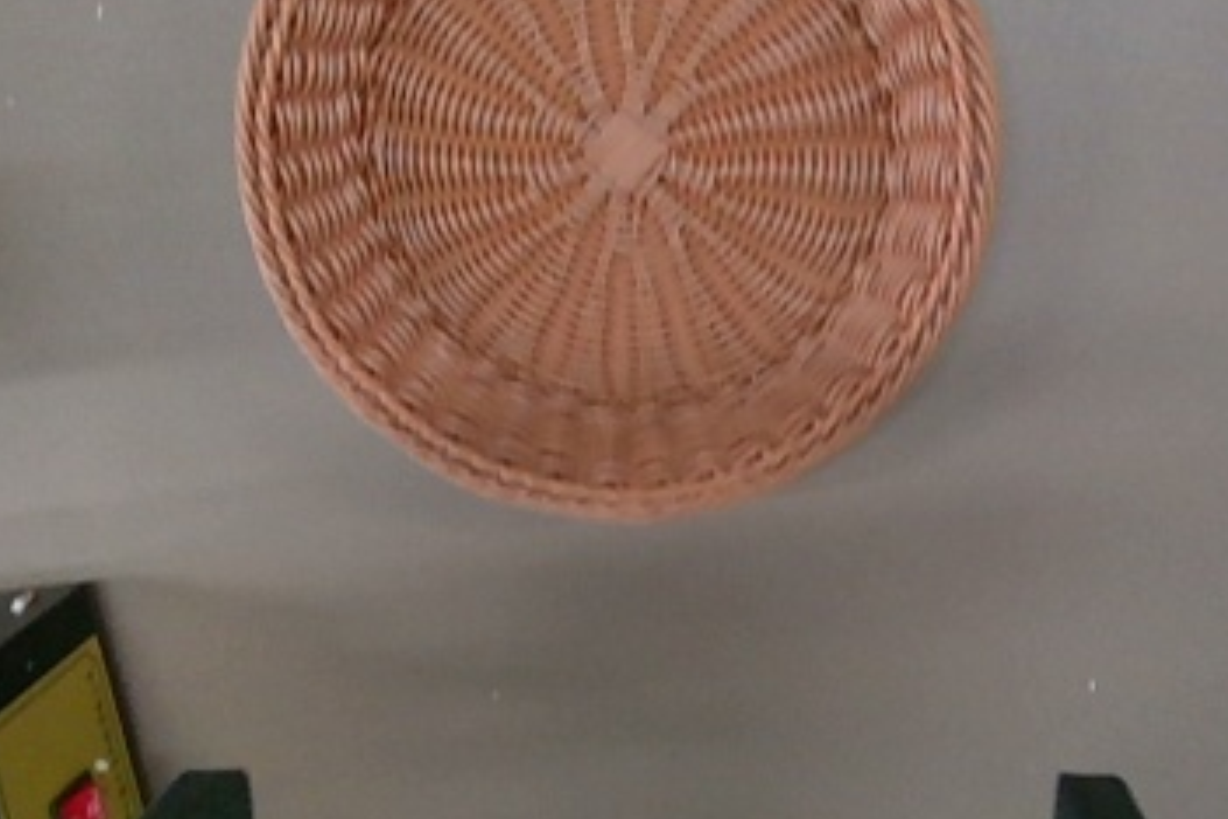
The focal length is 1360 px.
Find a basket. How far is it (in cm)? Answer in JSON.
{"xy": [620, 106], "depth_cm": 56.0}
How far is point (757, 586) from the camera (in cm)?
61.6
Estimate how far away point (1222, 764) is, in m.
0.631
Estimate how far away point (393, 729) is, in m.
0.634
